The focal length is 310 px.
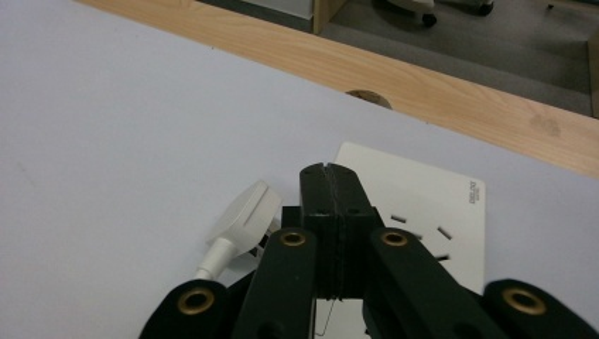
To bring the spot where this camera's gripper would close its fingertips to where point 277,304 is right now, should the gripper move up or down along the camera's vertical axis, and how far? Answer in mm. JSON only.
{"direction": "down", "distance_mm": 16}

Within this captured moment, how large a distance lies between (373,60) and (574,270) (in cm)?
23.5

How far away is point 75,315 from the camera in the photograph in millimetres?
150

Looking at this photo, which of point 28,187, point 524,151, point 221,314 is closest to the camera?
point 221,314

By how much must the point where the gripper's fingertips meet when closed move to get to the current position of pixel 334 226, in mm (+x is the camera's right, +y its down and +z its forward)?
(0, 8, -36)

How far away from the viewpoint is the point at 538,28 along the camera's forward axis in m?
1.498

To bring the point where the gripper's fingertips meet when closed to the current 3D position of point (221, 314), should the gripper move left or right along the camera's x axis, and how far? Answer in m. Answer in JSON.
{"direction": "left", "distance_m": 0.022}

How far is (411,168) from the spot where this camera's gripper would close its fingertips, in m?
0.086

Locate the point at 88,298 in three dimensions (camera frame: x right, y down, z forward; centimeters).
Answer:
(-10.7, 6.6, 15.5)

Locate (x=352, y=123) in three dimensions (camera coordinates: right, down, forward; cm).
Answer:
(4.0, -3.4, 23.1)

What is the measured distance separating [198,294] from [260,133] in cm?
17.3

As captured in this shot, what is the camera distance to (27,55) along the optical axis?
27.5cm

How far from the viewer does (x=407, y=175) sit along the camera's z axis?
0.174m

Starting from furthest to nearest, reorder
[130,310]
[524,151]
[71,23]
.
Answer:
1. [71,23]
2. [524,151]
3. [130,310]

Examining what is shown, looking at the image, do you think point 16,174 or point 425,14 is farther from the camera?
point 425,14

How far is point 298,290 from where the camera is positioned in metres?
0.055

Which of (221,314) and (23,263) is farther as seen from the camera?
(23,263)

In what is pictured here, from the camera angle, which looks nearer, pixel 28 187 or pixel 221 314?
pixel 221 314

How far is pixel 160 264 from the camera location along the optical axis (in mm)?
166

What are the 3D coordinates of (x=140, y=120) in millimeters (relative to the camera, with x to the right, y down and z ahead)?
(-119, -36, 229)

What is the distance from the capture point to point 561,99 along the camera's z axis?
3.931 ft

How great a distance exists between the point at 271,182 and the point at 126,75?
0.169 metres

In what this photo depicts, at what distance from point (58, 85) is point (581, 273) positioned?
1.259ft

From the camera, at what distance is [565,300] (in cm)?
15.8

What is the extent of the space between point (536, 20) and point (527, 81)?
0.549 m

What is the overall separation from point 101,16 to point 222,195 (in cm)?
26.8

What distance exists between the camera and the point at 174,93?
24.8 centimetres
